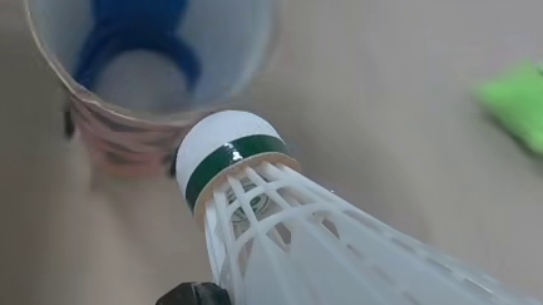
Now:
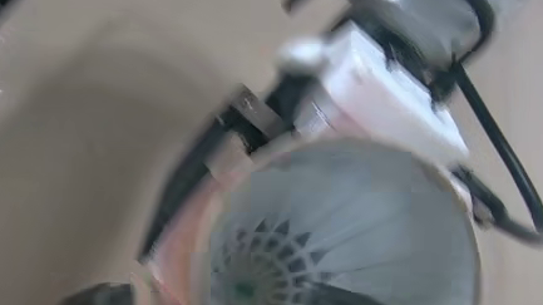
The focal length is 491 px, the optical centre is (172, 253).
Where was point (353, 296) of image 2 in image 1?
on the gripper
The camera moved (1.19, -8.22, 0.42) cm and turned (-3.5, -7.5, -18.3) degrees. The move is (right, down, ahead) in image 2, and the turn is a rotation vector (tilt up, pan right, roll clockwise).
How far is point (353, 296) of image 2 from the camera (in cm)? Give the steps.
Same point in image 1: it moves with the camera, so can't triangulate
Estimated depth ≈ 9.3 cm
